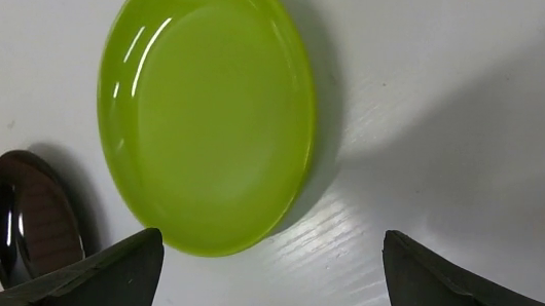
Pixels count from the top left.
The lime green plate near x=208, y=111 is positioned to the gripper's left.
